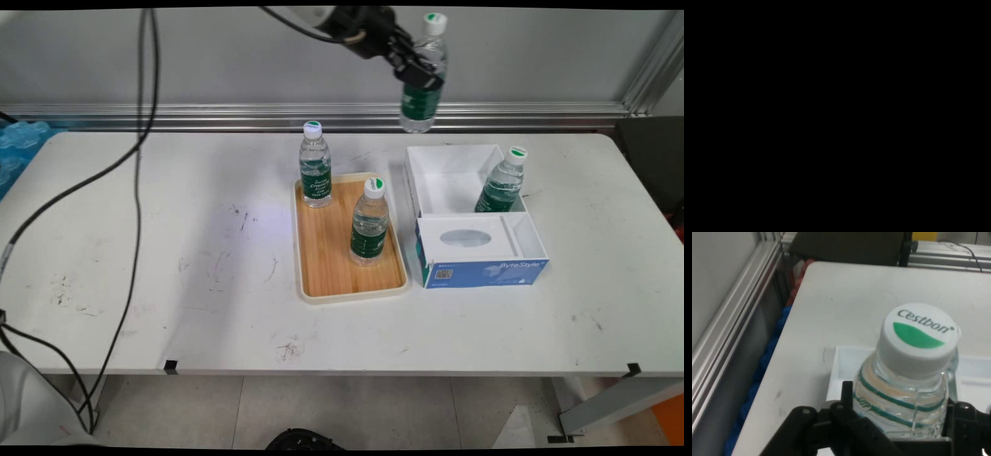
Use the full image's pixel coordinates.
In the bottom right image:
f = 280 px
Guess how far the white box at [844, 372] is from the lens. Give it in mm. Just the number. 531
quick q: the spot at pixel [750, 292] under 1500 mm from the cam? yes
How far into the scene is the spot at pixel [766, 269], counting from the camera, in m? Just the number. 0.770
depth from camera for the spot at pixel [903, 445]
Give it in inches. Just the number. 4.3
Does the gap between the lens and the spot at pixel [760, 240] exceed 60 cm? yes
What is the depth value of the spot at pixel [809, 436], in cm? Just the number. 12.6
